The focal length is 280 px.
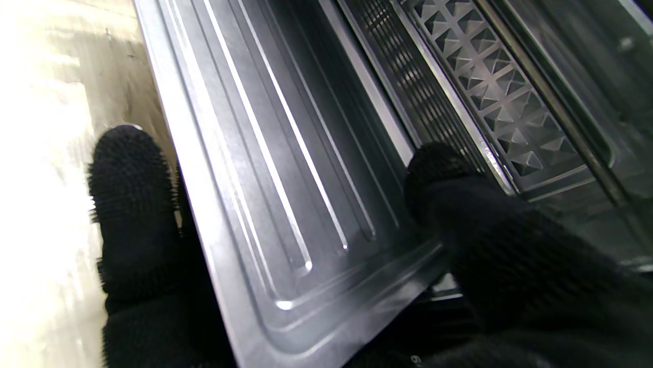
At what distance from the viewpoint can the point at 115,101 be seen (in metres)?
0.15

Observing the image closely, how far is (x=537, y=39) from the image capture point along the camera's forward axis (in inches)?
7.74

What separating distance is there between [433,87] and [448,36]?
0.04 m

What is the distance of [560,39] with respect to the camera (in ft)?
0.61

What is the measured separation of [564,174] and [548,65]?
0.255ft

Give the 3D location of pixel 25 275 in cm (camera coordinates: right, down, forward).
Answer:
(-10.9, 3.5, 10.2)

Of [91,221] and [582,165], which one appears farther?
[582,165]

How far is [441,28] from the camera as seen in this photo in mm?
246

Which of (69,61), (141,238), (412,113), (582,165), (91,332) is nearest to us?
(141,238)

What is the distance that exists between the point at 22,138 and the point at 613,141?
1.055ft

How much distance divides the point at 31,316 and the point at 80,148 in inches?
2.88

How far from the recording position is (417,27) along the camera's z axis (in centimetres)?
26.0

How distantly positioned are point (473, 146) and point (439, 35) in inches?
4.13

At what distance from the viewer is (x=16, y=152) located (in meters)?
0.12

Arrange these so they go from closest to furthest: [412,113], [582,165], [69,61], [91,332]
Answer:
[91,332] → [69,61] → [582,165] → [412,113]

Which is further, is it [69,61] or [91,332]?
[69,61]

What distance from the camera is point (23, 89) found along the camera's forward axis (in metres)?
0.13

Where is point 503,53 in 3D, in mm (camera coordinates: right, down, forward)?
(145, -100, 213)

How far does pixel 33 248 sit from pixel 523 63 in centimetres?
30.4

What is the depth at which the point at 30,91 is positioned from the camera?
128 millimetres

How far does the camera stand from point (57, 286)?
0.11m

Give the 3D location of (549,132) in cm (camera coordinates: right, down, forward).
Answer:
(16.8, -3.6, 19.8)

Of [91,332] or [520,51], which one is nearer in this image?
[91,332]
